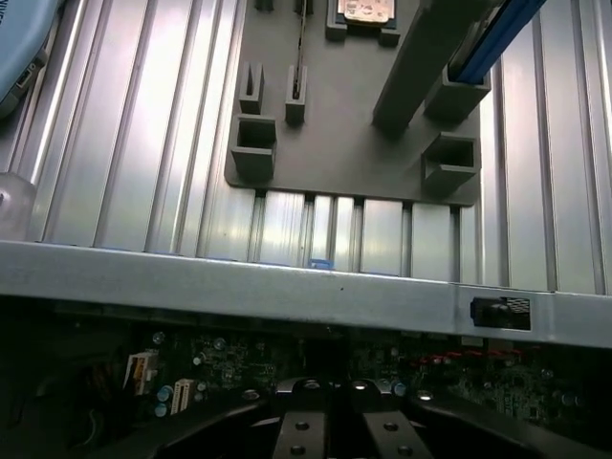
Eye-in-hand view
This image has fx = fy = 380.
What distance is there between the grey case wall at (x=287, y=287) and the motherboard at (x=206, y=368)? Use a full sentence.

The distance from the grey case wall at (x=287, y=287) to the motherboard at (x=206, y=368) is 6.5 inches.

I'd like the distance from the camera to the grey case wall at (x=287, y=287). Use a full sentence.

The camera depth at the grey case wall at (x=287, y=287) is 4.7 inches.

How far does the camera sit from the motherboard at (x=206, y=368)? Use a full sentence.

The camera sees the motherboard at (x=206, y=368) at a depth of 10.0 inches.

Report the depth value at the spot at (x=90, y=76). Use a full sentence.

The distance from the camera to the spot at (x=90, y=76) comes out to 12.7 inches.

Any idea how far the spot at (x=90, y=76) is from the spot at (x=565, y=153)? Use a full sentence.

distance from the spot at (x=90, y=76) to the spot at (x=565, y=153) is roughly 16.5 inches

Could you check if the spot at (x=516, y=80) is closer to the camera than 6.3 inches?

no

What's the range from the camera to the spot at (x=581, y=401)? Use a full sentence.

The distance between the lens and the spot at (x=581, y=401) is 10.2 inches.

Along the viewing direction, how far away is the spot at (x=142, y=260)? Use a full sentence.

In camera coordinates, the spot at (x=142, y=260) has a depth of 4.6 inches.

